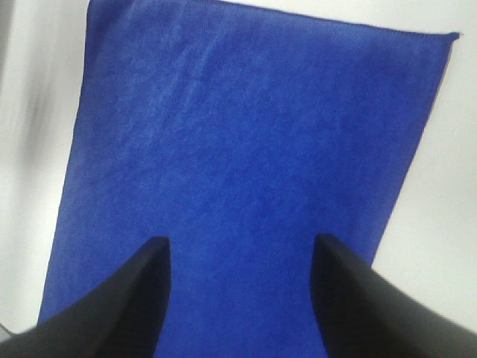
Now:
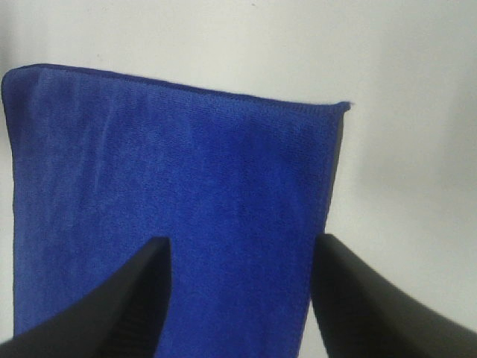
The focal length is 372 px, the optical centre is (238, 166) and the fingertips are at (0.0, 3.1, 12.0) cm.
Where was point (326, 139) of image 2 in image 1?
[439, 60]
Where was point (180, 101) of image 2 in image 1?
[300, 25]
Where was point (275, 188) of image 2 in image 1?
[383, 101]
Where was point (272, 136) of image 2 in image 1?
[391, 56]
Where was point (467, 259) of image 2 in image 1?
out of view
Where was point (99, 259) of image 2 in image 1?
[178, 173]
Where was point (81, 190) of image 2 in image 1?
[167, 109]
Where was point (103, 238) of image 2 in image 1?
[187, 153]
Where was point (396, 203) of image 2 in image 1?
out of view
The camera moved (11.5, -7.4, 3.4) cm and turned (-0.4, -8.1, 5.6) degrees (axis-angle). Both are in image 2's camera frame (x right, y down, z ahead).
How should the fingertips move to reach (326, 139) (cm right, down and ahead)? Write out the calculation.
Match in image 1: (439, 60)
Lens distortion: small
With the camera's turn undone = (439, 60) rotated by (0.4, 8.1, -5.6) degrees = (501, 24)
Shift in x = 501 − 326 = 175 px
Pixels from centre = 501 − 238 = 263 px
Depth = (focal length × move right − pixels from centre × move ahead) ÷ shift = (372 × 11.5 − 263 × 3.4) ÷ 175 = (4278 − 894.2) ÷ 175 = 3383.8 ÷ 175 = 19.3 cm
Right of the camera = (x − centre x) × depth ÷ focal length = (326 − 238) × 19.3 ÷ 372 = 4.6 cm
Down from the camera = (y − centre y) × depth ÷ focal length = (139 − 166) × 19.3 ÷ 372 = -1.4 cm
Offset = (right, down, depth) − fingertips = (4.6, -1.4, 19.3) − (0.0, 3.1, 12.0) = (4.6, -4.5, 7.3) cm
Is that point where the fingertips would close? no
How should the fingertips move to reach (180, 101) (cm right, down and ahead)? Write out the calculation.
Match in image 1: (300, 25)
Lens distortion: small
With the camera's turn undone = (300, 25) rotated by (0.4, 8.1, -5.6) degrees = (341, 9)
Shift in x = 341 − 180 = 161 px
Pixels from centre = 341 − 238 = 103 px
Depth = (focal length × move right − pixels from centre × move ahead) ÷ shift = (372 × 11.5 − 103 × 3.4) ÷ 161 = (4278 − 350.2) ÷ 161 = 3927.8 ÷ 161 = 24.4 cm
Right of the camera = (x − centre x) × depth ÷ focal length = (180 − 238) × 24.4 ÷ 372 = -3.8 cm
Down from the camera = (y − centre y) × depth ÷ focal length = (101 − 166) × 24.4 ÷ 372 = -4.3 cm
Offset = (right, down, depth) − fingertips = (-3.8, -4.3, 24.4) − (0.0, 3.1, 12.0) = (-3.8, -7.4, 12.4) cm
Is that point where the fingertips would close? no
